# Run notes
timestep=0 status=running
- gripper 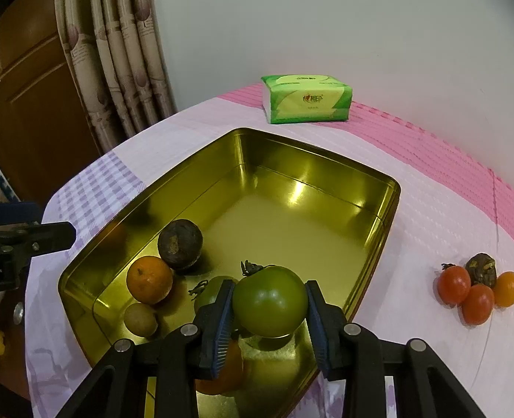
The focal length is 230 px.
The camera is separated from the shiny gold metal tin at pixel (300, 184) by 0.23 meters.
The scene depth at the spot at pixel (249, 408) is 0.10 meters.
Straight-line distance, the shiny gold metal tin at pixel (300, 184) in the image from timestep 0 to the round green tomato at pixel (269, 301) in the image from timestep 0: 0.16 meters.
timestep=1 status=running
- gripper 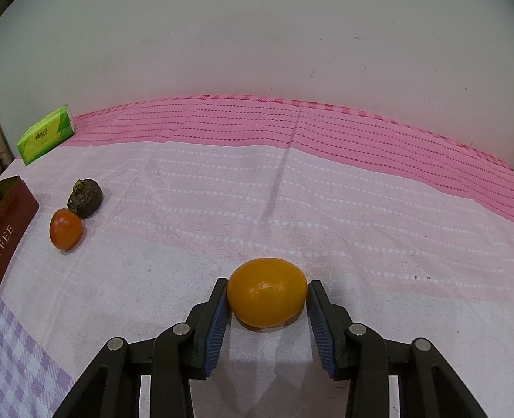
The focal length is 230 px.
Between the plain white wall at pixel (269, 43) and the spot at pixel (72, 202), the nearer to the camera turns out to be the spot at pixel (72, 202).
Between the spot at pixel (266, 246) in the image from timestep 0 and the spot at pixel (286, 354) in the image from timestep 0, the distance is 0.09 meters.
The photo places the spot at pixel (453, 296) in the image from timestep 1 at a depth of 0.11 meters.
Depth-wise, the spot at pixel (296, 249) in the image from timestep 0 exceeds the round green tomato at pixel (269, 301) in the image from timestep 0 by 0.09 meters.
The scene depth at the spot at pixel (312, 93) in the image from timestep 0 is 0.30 meters.
